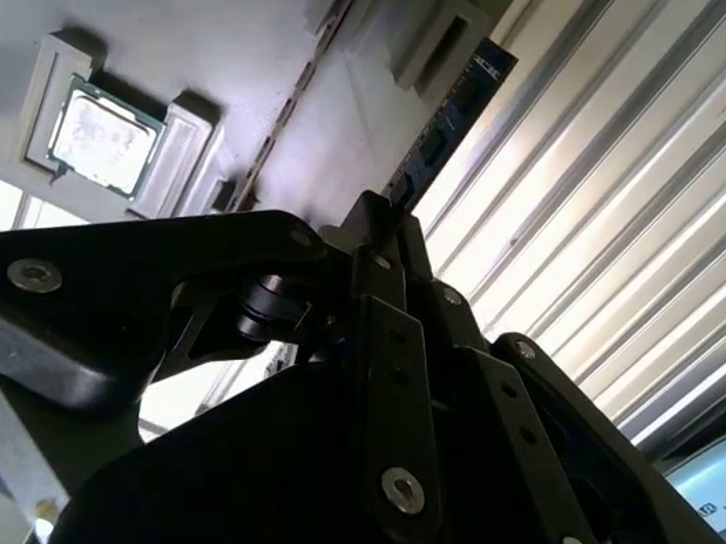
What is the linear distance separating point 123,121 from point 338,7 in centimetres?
9.1

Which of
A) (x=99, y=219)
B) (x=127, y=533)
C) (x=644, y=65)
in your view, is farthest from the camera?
(x=99, y=219)

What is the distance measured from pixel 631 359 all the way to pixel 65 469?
0.915 feet

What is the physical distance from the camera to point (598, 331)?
273 millimetres

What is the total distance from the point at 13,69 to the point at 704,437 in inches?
15.11

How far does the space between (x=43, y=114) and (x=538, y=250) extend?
0.212 m

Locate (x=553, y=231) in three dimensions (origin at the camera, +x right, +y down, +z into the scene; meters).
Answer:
(0.085, -0.018, 0.243)

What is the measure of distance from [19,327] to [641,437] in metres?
0.327

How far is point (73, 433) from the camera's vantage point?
0.221ft

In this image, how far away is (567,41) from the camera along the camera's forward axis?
20.1cm

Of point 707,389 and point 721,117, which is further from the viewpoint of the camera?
point 707,389

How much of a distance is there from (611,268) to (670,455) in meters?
0.139

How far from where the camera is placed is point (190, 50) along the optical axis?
19.8 cm

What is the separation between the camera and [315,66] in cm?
20.0

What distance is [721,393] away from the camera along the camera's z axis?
0.961 ft

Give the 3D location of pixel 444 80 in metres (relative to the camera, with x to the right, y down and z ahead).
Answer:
(0.031, -0.072, 0.201)

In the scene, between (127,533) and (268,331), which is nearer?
(127,533)

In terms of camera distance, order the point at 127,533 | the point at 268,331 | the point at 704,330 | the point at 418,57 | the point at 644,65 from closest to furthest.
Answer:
the point at 127,533 → the point at 268,331 → the point at 418,57 → the point at 644,65 → the point at 704,330

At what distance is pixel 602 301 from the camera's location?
0.263 metres

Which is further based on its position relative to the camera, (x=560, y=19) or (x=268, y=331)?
(x=560, y=19)

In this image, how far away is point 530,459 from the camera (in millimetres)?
77

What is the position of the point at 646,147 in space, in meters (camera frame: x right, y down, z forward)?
(0.117, -0.052, 0.223)

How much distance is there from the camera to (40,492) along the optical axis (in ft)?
0.211
